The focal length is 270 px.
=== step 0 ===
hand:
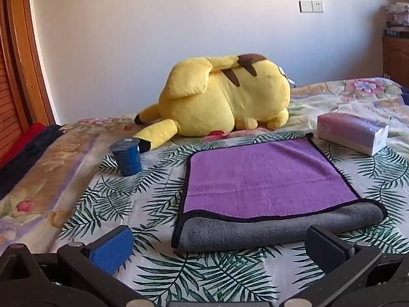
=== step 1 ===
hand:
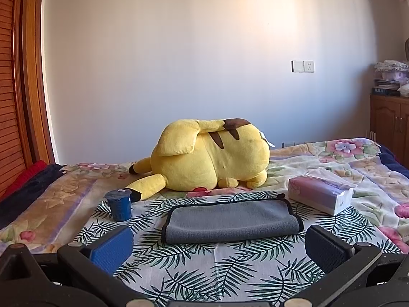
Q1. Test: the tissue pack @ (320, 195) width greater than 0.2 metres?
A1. no

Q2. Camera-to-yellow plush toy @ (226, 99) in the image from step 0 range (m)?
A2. 0.721 metres or so.

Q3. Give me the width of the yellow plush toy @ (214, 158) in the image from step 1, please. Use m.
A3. Something like 0.218 metres.

